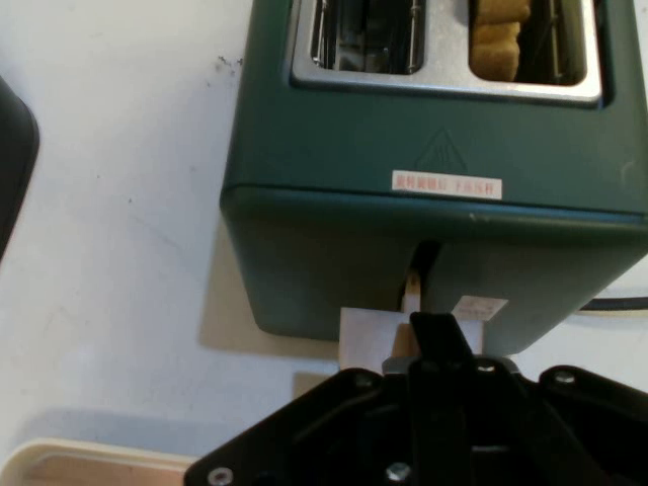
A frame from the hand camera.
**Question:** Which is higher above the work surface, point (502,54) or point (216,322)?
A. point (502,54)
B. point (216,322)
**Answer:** A.

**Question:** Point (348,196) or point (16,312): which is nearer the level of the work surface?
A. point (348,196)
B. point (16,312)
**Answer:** B.

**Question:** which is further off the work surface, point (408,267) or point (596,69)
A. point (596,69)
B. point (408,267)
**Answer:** A.

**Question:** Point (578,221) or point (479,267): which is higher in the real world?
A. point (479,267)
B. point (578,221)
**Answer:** B.

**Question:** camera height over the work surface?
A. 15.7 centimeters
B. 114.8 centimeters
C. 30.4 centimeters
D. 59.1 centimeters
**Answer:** C.

